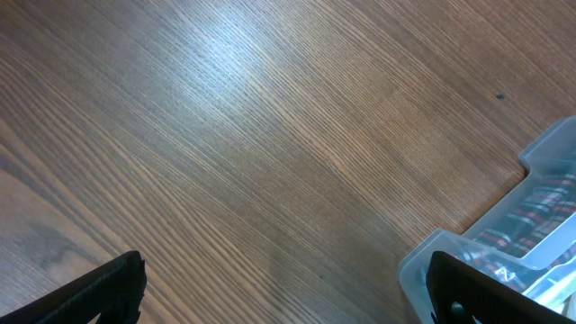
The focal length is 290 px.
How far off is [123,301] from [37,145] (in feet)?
0.95

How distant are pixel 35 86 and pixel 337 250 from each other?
1.102ft

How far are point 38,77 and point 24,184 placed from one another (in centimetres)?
10.6

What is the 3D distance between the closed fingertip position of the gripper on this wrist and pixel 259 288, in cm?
22.4

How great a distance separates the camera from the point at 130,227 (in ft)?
0.95

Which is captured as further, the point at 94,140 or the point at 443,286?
the point at 94,140

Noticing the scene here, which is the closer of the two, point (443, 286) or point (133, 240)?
point (443, 286)

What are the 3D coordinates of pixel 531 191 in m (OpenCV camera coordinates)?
(0.240, 0.028, 0.286)

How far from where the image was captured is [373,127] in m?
0.28

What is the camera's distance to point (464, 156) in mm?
287

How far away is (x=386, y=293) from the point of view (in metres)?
0.30

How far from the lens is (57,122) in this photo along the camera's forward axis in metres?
0.28

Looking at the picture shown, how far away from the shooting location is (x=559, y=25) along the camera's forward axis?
27.7 centimetres

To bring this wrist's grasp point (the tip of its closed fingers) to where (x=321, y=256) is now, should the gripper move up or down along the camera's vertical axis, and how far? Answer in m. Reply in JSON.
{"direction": "down", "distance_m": 0.060}

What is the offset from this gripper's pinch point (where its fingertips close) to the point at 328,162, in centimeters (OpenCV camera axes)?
(3.9, -3.4, 19.2)

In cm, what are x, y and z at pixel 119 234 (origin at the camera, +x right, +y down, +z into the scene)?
(-17.1, 7.2, 29.2)

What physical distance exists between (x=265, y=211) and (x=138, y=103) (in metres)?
0.16

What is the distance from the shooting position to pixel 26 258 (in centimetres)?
29.3

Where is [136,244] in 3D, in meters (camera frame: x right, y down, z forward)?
(-0.154, 0.082, 0.293)

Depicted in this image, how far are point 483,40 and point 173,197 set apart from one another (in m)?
0.34

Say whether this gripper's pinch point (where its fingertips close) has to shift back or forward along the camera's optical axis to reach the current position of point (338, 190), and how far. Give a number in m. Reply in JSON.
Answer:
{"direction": "forward", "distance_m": 0.194}

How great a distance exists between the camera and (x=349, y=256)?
0.29m

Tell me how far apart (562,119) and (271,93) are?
0.29 m

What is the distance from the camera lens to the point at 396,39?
0.912 ft
